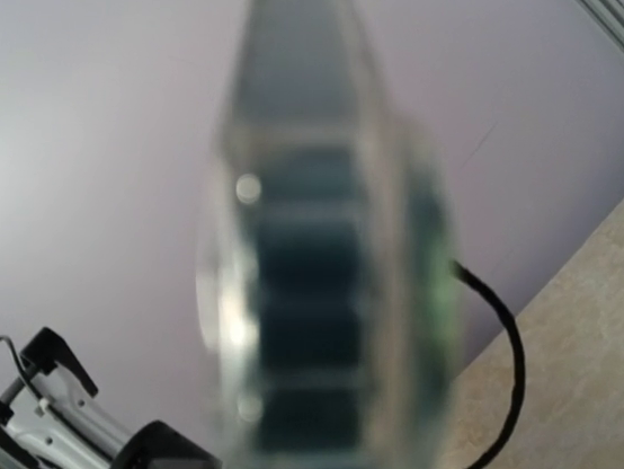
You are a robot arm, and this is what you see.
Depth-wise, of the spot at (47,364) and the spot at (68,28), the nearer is the spot at (47,364).
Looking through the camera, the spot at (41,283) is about 28.8 inches away.
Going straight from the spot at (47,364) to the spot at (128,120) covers 15.6 inches.
